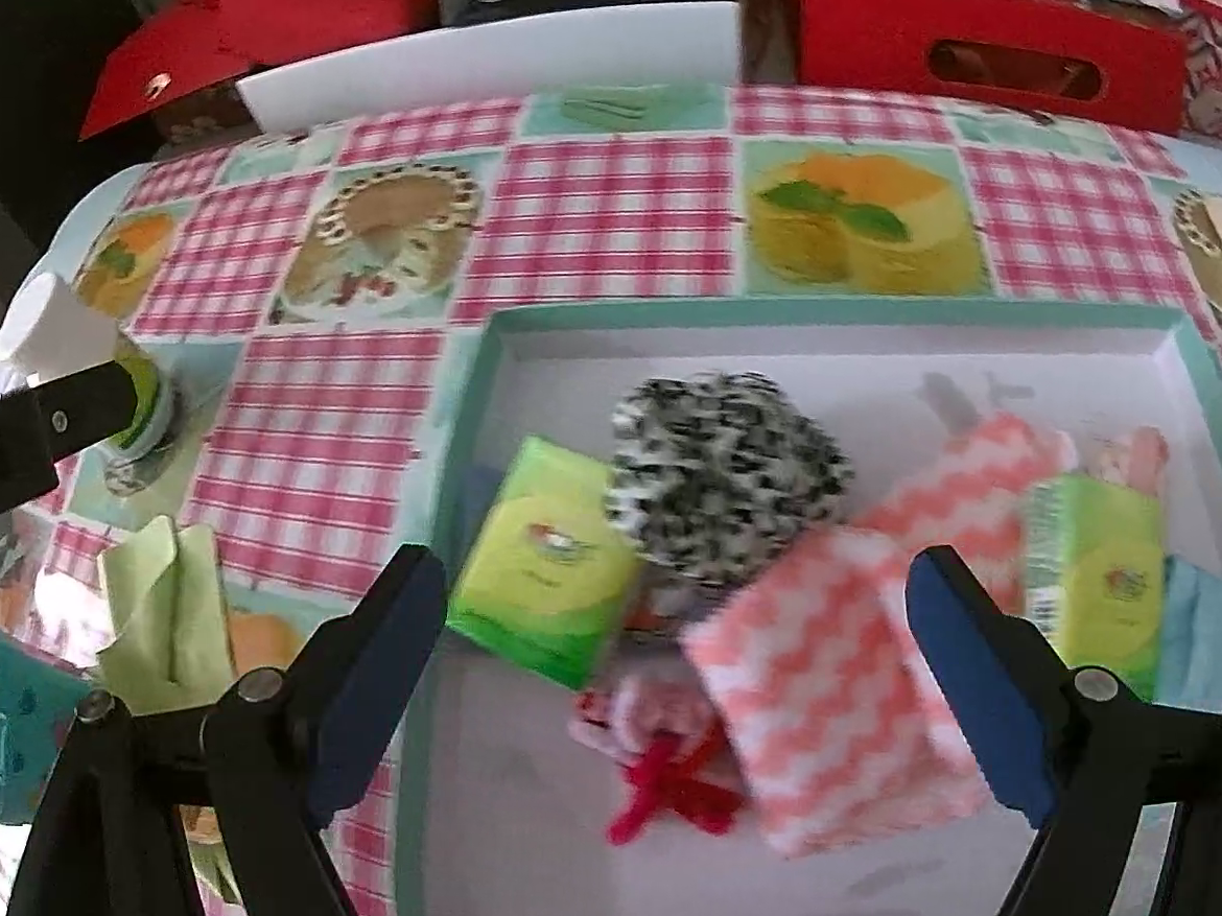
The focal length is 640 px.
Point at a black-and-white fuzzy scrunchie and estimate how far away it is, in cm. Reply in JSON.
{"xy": [728, 477], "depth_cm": 15.0}
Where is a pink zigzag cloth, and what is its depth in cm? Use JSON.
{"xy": [832, 697], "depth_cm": 14.8}
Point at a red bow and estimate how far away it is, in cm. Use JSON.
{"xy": [665, 796], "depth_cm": 14.9}
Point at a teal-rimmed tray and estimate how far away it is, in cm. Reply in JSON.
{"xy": [822, 321], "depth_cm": 23.2}
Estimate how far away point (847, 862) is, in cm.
14.7
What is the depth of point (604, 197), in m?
0.307
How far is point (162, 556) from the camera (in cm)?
21.9
